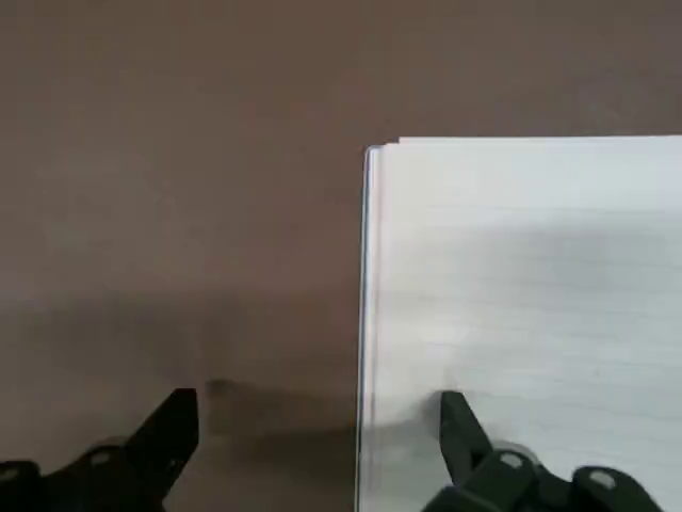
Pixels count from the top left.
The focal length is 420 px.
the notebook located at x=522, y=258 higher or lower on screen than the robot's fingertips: Higher.
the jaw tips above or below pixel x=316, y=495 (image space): Above.
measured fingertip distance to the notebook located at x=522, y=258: 88 mm.
